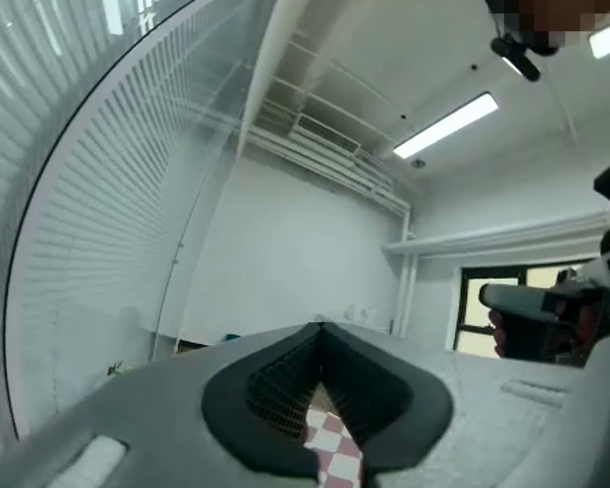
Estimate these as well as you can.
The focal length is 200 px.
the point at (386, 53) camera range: 140 cm.
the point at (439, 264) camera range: 269 cm.
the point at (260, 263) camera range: 246 cm.
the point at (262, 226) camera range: 251 cm.
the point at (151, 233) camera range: 69 cm.
